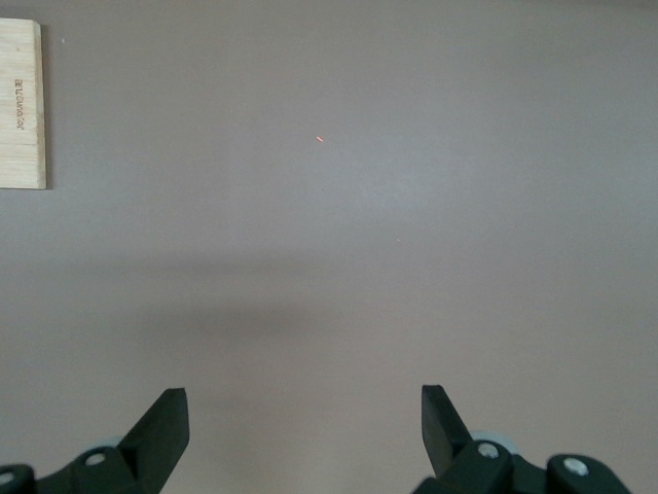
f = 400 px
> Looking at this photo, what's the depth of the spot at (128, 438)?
116 mm.
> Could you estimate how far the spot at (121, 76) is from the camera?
585 mm.
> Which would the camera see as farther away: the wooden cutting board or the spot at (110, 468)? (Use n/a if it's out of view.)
The wooden cutting board.
